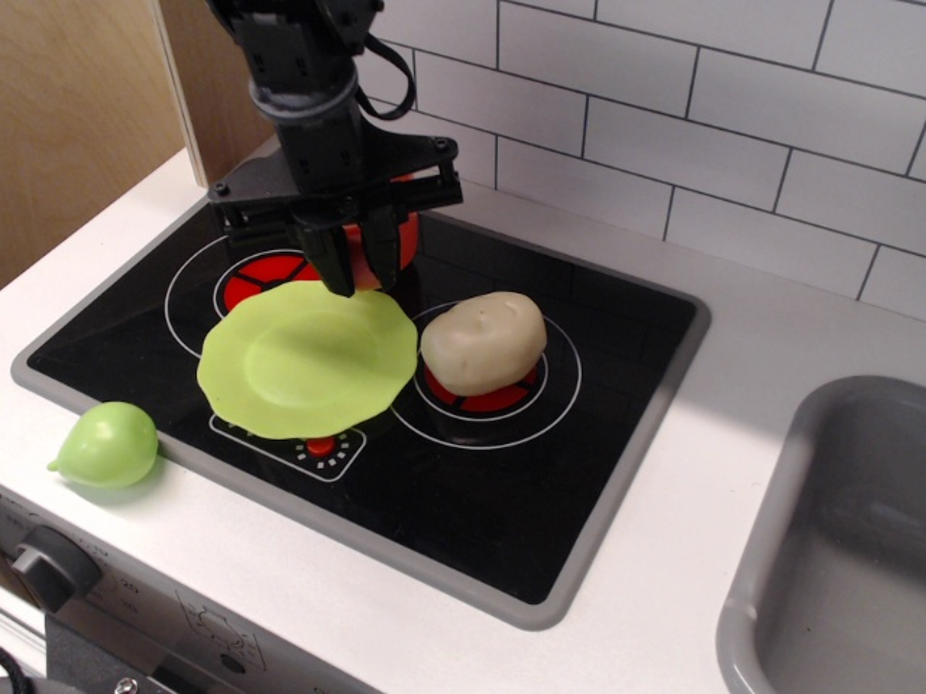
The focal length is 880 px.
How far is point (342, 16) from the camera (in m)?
0.294
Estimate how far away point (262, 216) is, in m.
0.373
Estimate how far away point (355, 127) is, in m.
0.338
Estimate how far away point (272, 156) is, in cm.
36.7
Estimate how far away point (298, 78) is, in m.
0.307
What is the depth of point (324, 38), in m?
0.302
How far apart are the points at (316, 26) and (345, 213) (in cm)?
9.4
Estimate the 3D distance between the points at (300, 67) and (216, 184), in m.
0.079
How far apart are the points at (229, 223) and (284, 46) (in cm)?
9.8
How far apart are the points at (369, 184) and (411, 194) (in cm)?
2.3
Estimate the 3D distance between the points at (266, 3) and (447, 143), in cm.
9.5
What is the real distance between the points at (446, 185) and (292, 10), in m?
0.105
